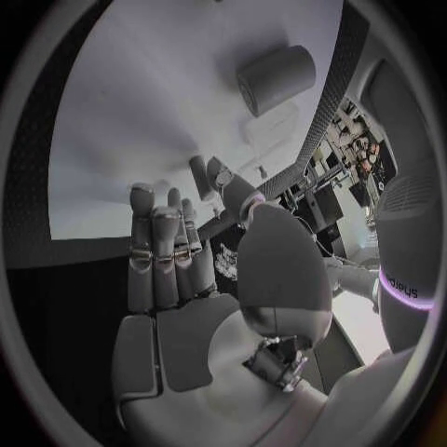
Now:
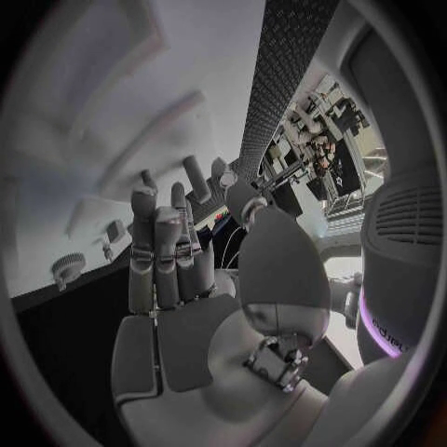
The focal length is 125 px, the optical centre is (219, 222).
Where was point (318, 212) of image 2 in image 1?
[360, 219]
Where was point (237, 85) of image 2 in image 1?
[302, 130]
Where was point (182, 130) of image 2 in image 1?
[278, 149]
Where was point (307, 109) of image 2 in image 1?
[347, 109]
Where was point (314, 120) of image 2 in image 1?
[354, 121]
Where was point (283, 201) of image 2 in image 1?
[324, 204]
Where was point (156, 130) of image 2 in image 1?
[272, 149]
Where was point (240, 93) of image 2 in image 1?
[303, 132]
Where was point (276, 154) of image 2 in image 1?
[318, 156]
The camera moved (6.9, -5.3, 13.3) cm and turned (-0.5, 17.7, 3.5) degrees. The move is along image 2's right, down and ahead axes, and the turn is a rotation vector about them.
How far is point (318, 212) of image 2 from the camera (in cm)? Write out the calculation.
Match in image 1: (360, 219)
Lens distortion: too large to triangulate
Estimated depth ≈ 296.0 cm
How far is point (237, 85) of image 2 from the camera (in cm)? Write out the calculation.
Match in image 1: (302, 130)
Lens distortion: too large to triangulate
Estimated depth ≈ 8.1 cm
